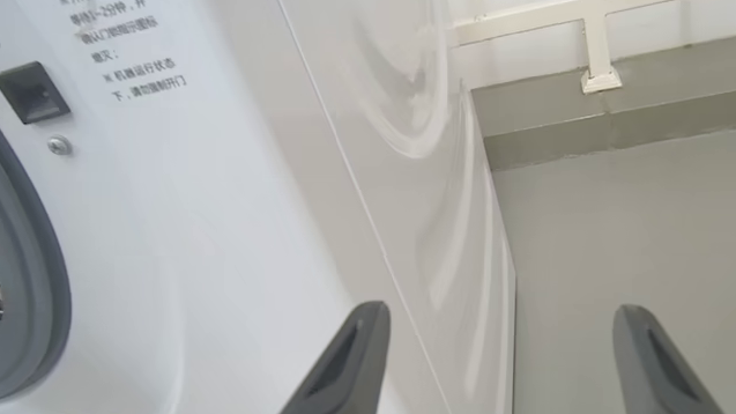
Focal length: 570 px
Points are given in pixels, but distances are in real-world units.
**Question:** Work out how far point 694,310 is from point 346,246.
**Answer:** 50.5 cm

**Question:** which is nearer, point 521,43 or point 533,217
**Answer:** point 533,217

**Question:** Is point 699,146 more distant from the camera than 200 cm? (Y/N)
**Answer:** N

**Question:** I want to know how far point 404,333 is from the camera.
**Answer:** 30.5 cm

